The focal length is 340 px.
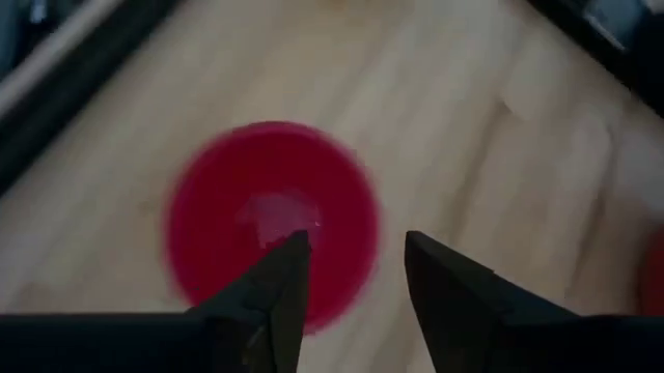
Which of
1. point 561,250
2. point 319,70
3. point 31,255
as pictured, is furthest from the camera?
point 561,250

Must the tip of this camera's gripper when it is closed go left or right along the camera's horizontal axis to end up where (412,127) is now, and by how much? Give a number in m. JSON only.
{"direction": "right", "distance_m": 0.053}

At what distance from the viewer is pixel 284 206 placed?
0.718 feet

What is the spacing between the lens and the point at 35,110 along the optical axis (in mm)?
191

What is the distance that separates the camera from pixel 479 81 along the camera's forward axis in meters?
0.301

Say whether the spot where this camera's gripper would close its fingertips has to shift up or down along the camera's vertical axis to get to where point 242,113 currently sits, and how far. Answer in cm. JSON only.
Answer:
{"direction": "up", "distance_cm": 7.3}

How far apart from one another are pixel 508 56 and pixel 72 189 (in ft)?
1.200

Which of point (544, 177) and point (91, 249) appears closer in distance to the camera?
point (91, 249)

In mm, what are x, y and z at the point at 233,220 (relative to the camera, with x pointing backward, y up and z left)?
(-204, -18, 61)

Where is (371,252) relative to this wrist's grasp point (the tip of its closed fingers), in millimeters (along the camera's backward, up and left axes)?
(-84, -17, -11)

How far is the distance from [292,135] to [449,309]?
0.143 meters

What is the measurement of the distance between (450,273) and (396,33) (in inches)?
10.19

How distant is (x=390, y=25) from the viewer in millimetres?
283

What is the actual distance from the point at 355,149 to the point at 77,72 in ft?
0.604

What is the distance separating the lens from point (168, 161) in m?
0.217

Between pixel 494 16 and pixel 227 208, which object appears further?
pixel 494 16

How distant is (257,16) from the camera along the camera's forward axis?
0.818ft

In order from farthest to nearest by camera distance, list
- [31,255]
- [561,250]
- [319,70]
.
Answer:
1. [561,250]
2. [319,70]
3. [31,255]

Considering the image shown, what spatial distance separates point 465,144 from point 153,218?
245 millimetres

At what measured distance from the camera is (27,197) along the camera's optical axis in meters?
0.193

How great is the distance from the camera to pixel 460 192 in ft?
0.910

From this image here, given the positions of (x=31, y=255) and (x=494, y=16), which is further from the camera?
(x=494, y=16)

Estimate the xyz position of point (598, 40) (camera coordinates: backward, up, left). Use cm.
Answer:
(-33.4, 15.0, -26.5)

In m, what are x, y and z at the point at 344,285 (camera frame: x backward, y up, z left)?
(-0.189, -0.054, -0.006)

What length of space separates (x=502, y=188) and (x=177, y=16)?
0.288 meters

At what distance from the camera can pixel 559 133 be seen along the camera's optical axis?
31.9 centimetres

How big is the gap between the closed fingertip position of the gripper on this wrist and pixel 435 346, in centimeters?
3.6
